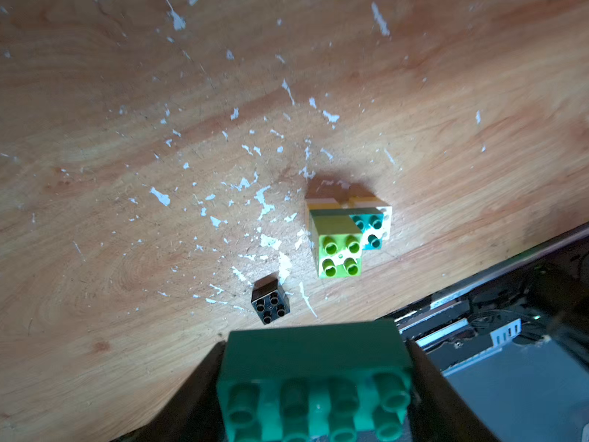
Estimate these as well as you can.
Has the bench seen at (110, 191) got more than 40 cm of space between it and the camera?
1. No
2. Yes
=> 1
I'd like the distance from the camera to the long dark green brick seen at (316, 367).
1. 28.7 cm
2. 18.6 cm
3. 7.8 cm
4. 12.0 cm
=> 3
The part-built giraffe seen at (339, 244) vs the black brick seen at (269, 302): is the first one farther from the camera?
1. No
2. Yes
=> 1
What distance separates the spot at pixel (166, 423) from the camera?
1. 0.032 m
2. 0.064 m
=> 2
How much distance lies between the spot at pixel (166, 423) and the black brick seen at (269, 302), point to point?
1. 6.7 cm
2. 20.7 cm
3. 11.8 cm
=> 2
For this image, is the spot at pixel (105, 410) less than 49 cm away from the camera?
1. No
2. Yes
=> 2
